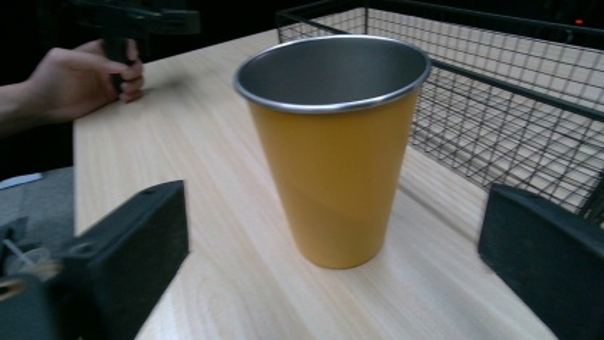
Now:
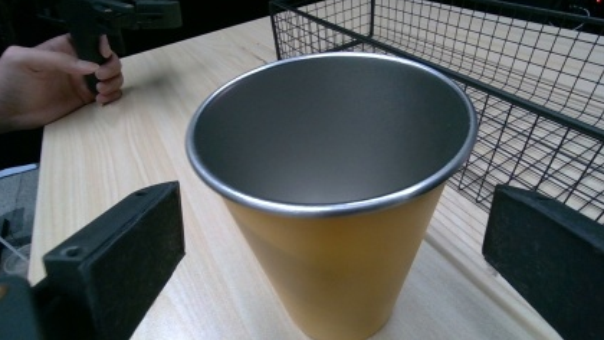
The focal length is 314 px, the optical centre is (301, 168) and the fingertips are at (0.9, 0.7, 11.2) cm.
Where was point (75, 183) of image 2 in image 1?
[108, 164]
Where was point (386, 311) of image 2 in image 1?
[378, 240]
